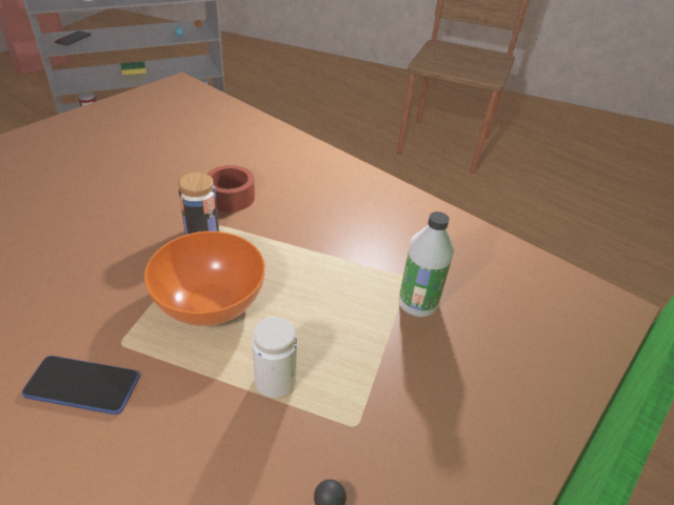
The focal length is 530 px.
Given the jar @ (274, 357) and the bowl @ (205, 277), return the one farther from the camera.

The bowl.

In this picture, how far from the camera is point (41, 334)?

Approx. 31.9 inches.

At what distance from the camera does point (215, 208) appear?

Approx. 37.8 inches.

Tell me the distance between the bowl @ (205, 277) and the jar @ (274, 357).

Approx. 11.2 inches.

